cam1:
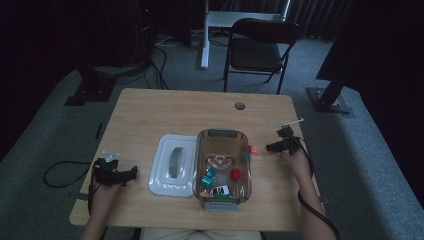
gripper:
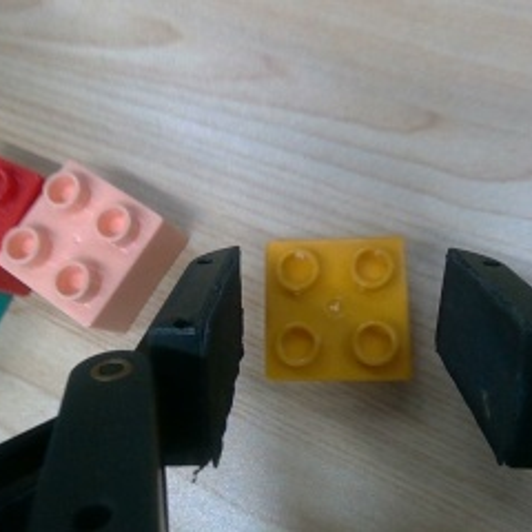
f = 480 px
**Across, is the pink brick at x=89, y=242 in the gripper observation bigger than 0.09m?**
No.

